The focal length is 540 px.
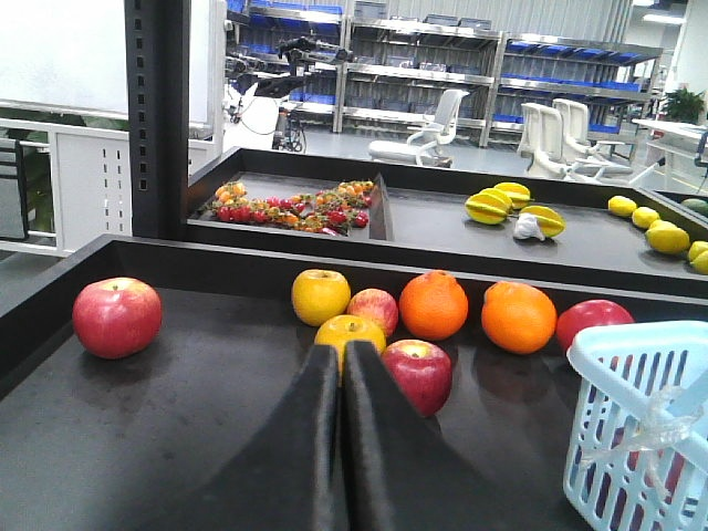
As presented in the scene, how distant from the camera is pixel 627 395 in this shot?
397 millimetres

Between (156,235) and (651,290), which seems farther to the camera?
(651,290)

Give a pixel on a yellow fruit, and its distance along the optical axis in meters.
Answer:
(345, 330), 0.621 meters

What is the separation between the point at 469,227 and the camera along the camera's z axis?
1.291 metres

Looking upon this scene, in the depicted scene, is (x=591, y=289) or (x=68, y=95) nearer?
(x=591, y=289)

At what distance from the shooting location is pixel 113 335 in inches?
23.45

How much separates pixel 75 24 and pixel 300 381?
5.893 ft

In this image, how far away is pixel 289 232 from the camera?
36.15 inches

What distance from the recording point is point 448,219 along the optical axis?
1337mm

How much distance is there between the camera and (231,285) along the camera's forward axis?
0.828 metres

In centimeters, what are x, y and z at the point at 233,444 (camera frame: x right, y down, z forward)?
(-10.2, 19.1, 52.3)

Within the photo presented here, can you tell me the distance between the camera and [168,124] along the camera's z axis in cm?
81.7

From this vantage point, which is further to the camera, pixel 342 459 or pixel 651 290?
pixel 651 290

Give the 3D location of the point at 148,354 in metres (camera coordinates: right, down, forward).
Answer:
(-0.227, 0.131, 0.648)

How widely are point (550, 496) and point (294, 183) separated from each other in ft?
3.728

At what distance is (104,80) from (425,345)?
1420 mm

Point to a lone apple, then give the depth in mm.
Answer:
(116, 316), 598 mm

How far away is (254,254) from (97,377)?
286 mm

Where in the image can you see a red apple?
(417, 375)

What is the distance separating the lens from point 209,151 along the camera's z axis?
1.462m
